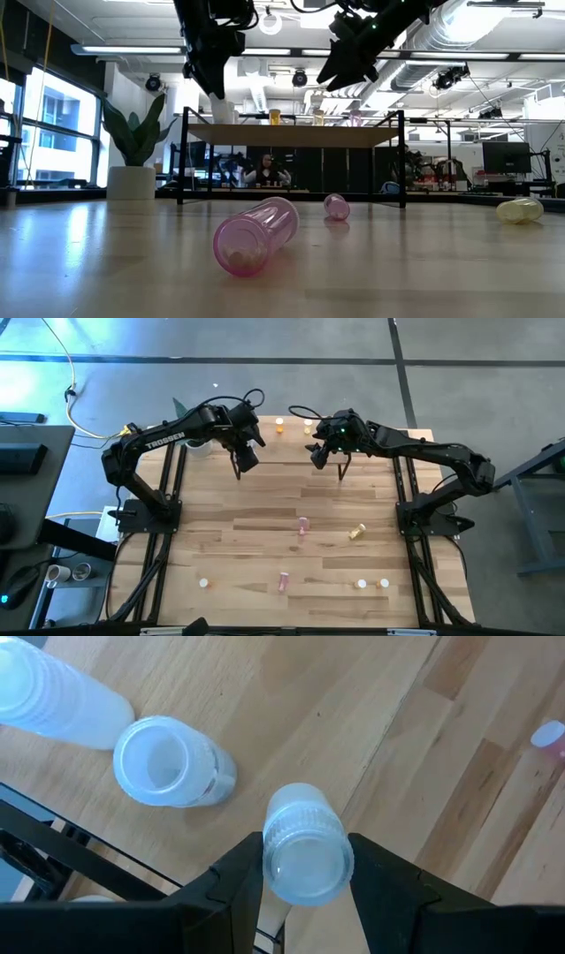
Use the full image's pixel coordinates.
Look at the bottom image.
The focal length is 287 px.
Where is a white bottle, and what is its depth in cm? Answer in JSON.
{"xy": [303, 843], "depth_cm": 9.4}
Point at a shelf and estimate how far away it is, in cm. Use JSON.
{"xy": [353, 715], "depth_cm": 15.7}
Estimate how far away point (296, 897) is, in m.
0.097
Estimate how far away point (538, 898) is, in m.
0.296
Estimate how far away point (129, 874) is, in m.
0.128
